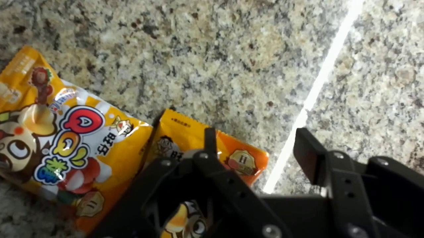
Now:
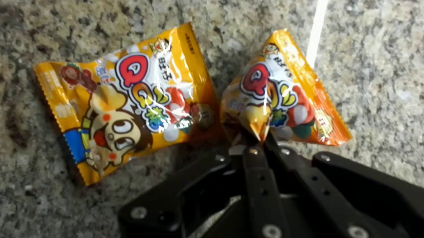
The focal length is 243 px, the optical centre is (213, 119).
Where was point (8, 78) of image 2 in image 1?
out of view
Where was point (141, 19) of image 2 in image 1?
[103, 79]
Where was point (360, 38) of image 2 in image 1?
hidden
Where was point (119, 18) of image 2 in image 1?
[81, 73]
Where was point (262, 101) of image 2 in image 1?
hidden
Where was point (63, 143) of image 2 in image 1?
out of view
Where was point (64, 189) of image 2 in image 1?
out of view
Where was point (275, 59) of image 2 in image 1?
hidden
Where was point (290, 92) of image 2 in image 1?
hidden
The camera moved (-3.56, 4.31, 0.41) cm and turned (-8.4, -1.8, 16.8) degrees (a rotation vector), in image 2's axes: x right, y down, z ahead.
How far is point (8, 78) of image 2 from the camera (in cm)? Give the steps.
In image 1: out of view, so can't triangulate
Depth ≈ 17.5 cm
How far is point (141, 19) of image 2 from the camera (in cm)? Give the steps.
In image 1: (103, 79)
Lens distortion: small
Without the rotation = (103, 79) rotated by (8.4, 1.8, -16.8) degrees = (97, 76)
Disparity in y = 76 - 19 = 57 px
Pixels from centre = 76 - 119 = -43 px
Depth = (focal length × move down - pixels from centre × move ahead) / disparity = (243 × 4.31 - (-43) × 0.41) / 57 = (1047.33 - (-17.63)) / 57 = 1064.96 / 57 = 18.7 cm
